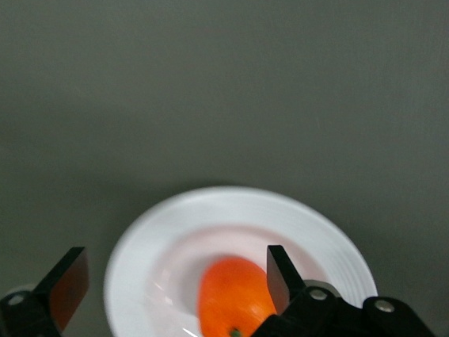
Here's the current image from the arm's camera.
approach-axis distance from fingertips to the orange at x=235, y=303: 0.06 m
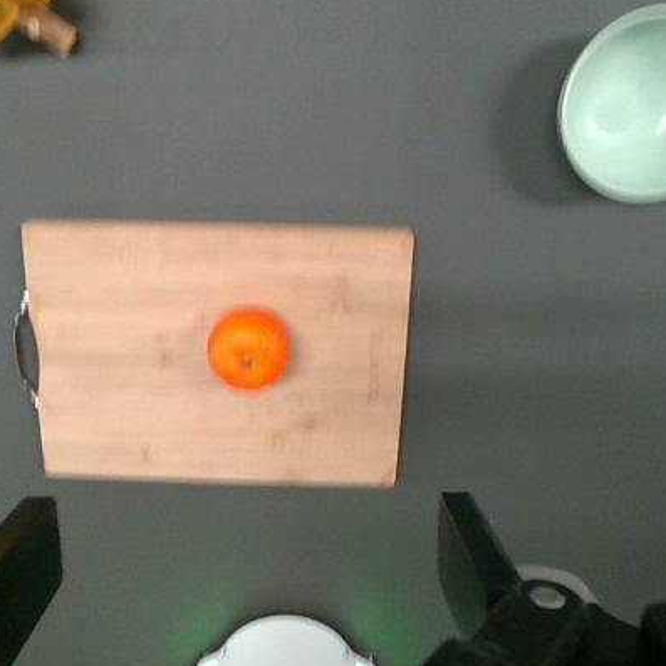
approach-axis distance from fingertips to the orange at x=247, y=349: 0.35 m
